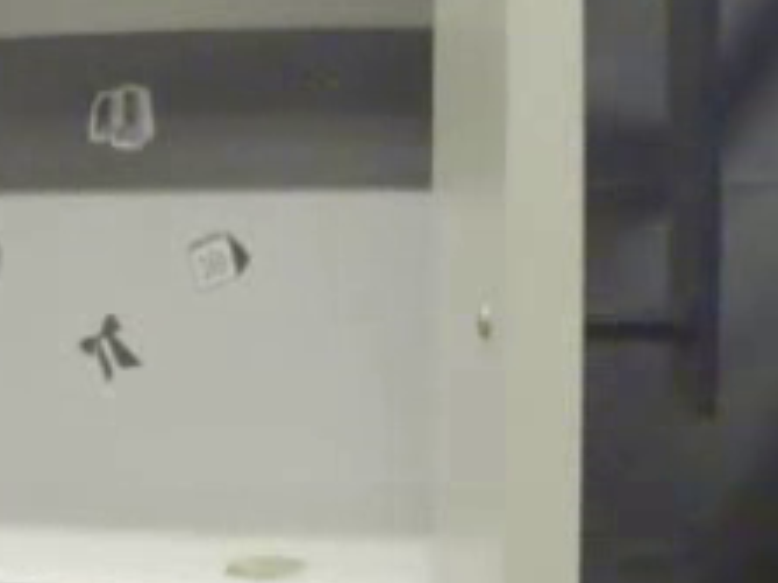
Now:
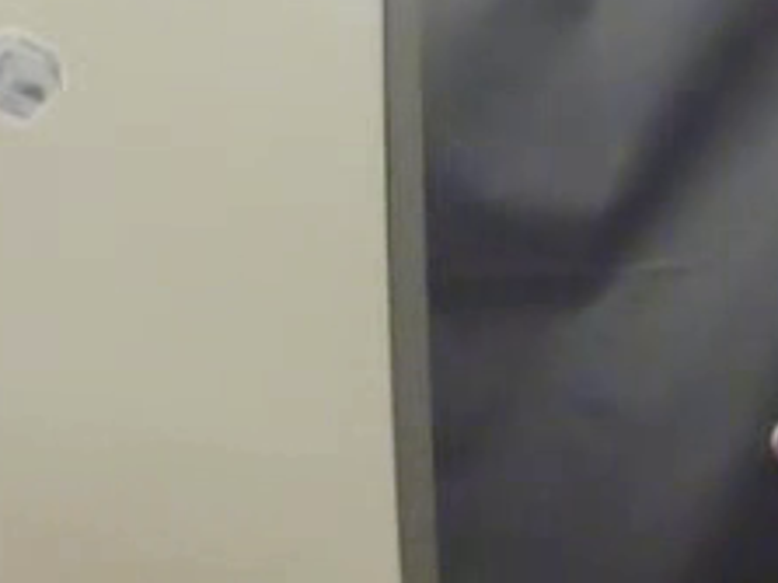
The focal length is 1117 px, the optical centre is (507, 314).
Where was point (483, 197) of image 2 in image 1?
hidden
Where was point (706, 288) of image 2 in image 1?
out of view
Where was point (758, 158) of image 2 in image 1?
out of view
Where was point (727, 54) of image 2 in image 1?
out of view
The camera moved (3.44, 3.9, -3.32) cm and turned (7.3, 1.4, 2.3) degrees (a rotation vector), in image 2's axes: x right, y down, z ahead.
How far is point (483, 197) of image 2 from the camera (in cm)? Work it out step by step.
Match in image 1: hidden, so can't triangulate
Estimated depth ≈ 105.1 cm
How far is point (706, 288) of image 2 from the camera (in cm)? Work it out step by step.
Match in image 1: out of view, so can't triangulate
Estimated depth ≈ 105.2 cm
